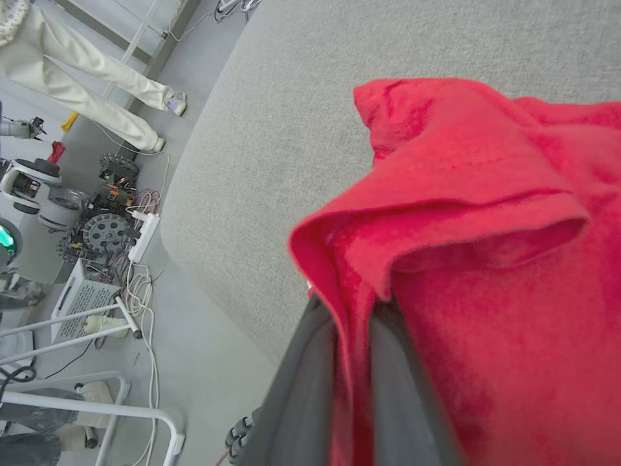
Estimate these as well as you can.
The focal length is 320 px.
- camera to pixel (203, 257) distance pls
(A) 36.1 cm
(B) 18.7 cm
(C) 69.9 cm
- A
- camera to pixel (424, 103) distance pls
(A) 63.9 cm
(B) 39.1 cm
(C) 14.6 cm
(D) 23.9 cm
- C
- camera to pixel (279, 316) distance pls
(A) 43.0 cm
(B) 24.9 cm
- B
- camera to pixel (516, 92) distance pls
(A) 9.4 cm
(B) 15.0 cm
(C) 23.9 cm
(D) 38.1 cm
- B
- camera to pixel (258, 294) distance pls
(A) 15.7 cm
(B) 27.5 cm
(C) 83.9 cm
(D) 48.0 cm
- B
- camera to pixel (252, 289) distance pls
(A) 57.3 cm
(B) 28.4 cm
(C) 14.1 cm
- B
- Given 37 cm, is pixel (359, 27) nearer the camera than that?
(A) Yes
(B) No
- A
